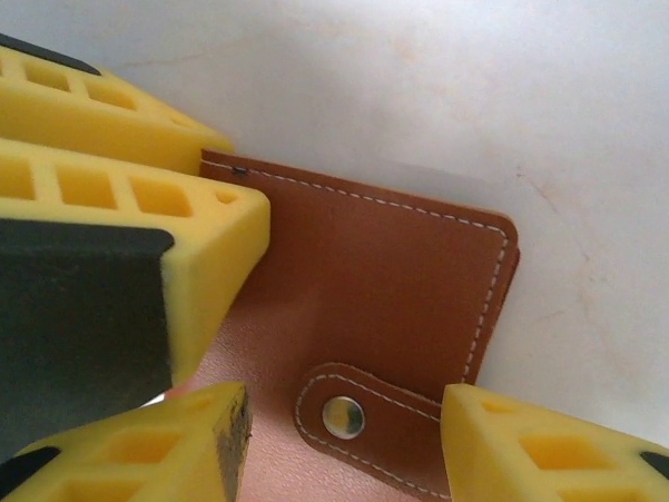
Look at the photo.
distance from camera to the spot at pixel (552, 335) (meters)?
0.102 meters.
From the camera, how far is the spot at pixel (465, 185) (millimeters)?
102 millimeters.
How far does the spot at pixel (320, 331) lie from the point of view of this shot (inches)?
4.0 inches.
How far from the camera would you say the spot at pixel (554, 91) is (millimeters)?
94 millimeters.
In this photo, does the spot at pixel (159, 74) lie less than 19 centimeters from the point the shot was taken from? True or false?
True.
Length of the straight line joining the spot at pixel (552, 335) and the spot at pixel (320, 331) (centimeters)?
5.5 centimeters.
